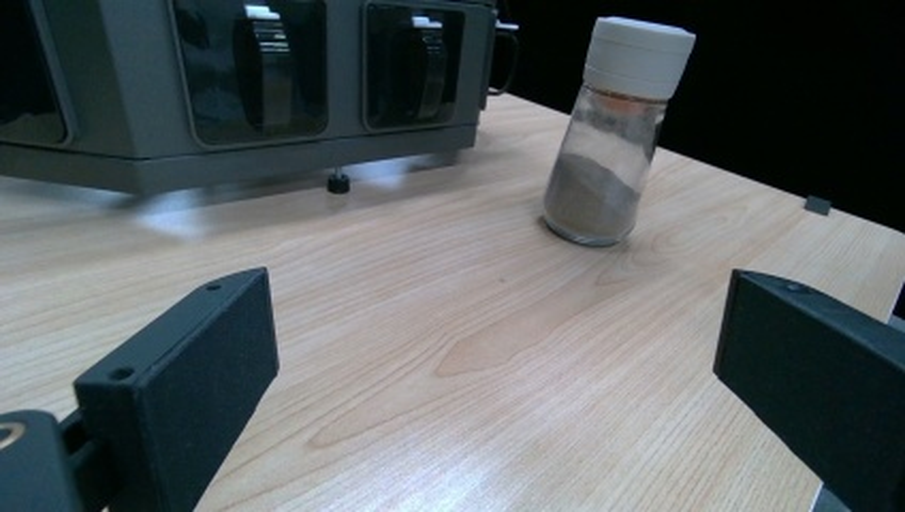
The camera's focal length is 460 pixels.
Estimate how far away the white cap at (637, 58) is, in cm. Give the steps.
Real size ≈ 5.6 cm
Edge pixels: (590, 48), (684, 68)
Size in the image = √((684 − 590)² + (68 − 48)²) = 96 px
Depth = focal length × real size / size in the image = 460 × 5.6 / 96 = 26.8 cm
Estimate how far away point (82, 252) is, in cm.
24.3
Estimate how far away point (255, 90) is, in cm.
26.7
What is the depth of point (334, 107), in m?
0.32
